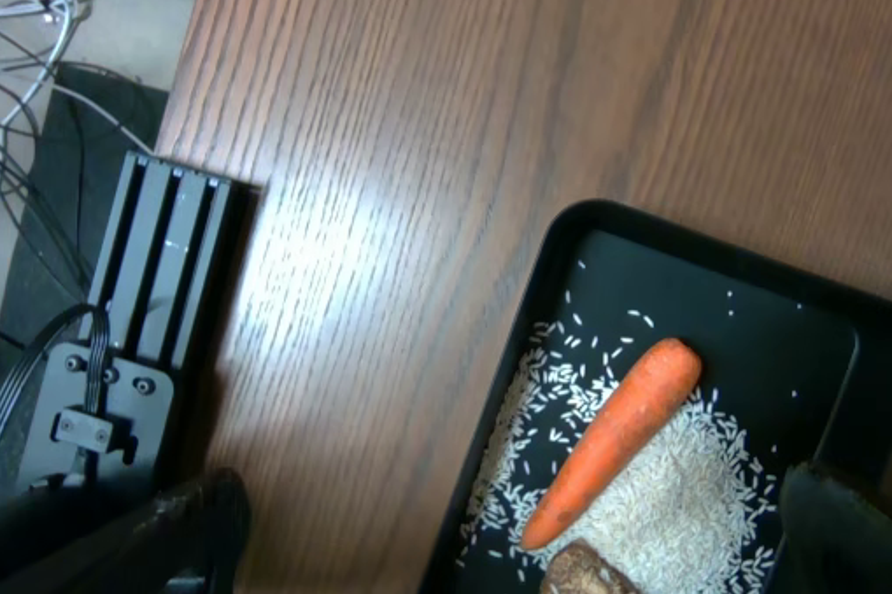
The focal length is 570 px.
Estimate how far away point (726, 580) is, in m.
0.30
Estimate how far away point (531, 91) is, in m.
0.30
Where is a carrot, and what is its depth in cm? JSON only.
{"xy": [649, 396], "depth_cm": 27.7}
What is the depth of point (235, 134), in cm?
30.5
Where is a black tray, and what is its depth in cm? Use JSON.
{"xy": [814, 353], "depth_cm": 29.8}
